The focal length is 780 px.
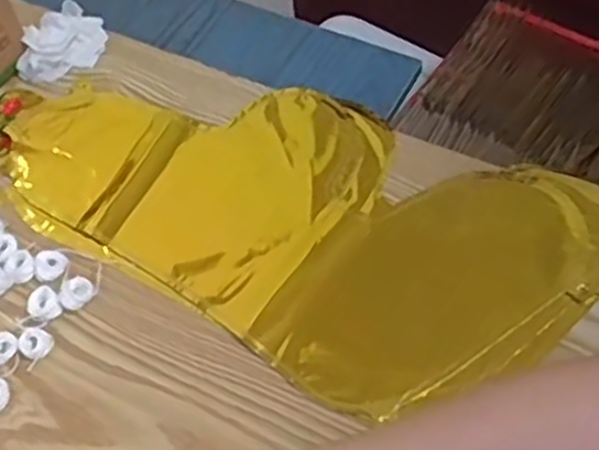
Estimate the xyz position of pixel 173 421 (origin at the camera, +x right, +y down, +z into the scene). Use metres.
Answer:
(-0.076, 0.119, 0.475)

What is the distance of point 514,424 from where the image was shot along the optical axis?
405 mm

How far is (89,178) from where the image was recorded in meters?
0.58

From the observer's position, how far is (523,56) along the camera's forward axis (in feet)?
3.28

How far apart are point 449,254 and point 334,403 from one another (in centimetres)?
12.3

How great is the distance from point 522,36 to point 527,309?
0.60 m

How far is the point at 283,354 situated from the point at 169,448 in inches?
3.49

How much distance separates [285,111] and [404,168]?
0.347 ft

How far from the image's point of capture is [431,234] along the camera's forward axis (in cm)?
51.4

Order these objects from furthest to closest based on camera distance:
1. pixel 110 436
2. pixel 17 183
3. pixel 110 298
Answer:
pixel 17 183 > pixel 110 298 > pixel 110 436

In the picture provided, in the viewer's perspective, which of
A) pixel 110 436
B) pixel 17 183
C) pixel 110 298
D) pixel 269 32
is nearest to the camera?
pixel 110 436

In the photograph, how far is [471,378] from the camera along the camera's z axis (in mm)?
483

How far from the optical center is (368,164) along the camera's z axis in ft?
1.91

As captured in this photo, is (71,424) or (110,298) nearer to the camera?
(71,424)

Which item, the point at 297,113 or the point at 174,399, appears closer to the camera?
the point at 174,399

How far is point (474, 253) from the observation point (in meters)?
0.51

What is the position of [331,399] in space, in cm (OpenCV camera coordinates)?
(2.0, 10.6, 47.7)

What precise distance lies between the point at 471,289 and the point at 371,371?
0.276 ft

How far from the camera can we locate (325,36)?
2.319 ft

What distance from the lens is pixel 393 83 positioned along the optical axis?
698 millimetres

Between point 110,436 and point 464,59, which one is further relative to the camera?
point 464,59

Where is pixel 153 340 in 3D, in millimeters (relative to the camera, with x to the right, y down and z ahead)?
(-94, 74, 509)

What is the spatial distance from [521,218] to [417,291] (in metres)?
0.09
